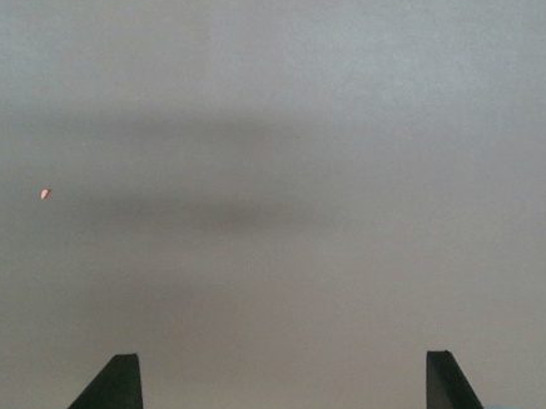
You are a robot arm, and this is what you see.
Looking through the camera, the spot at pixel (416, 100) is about 52.2cm away.
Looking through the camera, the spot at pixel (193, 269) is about 59.4cm away.
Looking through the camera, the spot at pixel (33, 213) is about 59.4cm away.
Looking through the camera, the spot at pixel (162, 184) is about 57.1cm away.
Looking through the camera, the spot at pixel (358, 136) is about 53.8cm away.
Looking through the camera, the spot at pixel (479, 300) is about 57.4cm away.
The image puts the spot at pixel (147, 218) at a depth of 58.3cm.
